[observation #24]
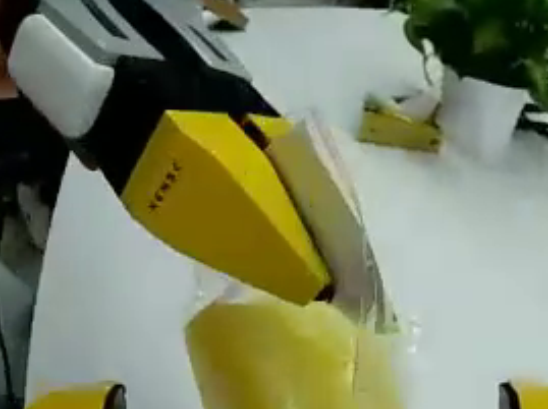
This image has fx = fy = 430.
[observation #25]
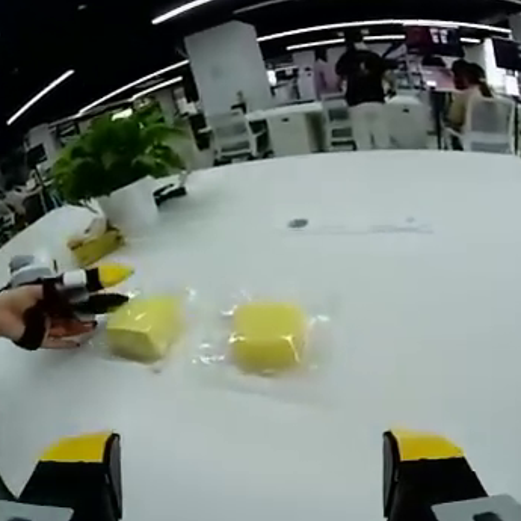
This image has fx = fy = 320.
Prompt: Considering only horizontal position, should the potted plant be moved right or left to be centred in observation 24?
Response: Left.

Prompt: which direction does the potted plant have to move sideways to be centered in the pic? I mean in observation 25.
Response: Right.

